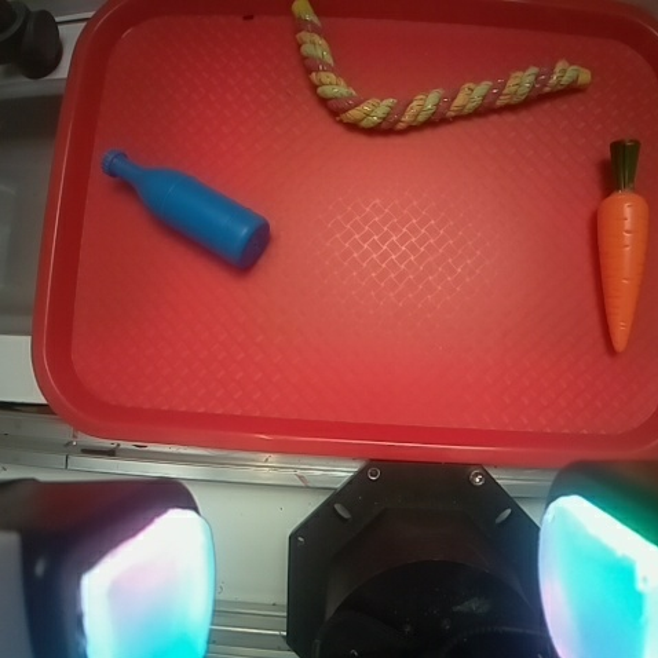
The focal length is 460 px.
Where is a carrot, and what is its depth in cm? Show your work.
Position in the image: (622, 260)
Edges: (622, 141), (622, 350)
Apparent span = 350 − 141 = 209 px
Actual span ≈ 13.3 cm
Depth = focal length × actual span / apparent span = 460 × 13.3 / 209 = 29.3 cm
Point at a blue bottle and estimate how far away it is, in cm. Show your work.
Position in the image: (189, 212)
Edges: (170, 227), (196, 180)
Apparent span = √((196 − 170)² + (227 − 180)²) = 54 px
Actual span ≈ 3.3 cm
Depth = focal length × actual span / apparent span = 460 × 3.3 / 54 = 28.1 cm
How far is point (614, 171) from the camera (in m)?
0.284
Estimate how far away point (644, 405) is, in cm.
28.9
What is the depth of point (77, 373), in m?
0.288
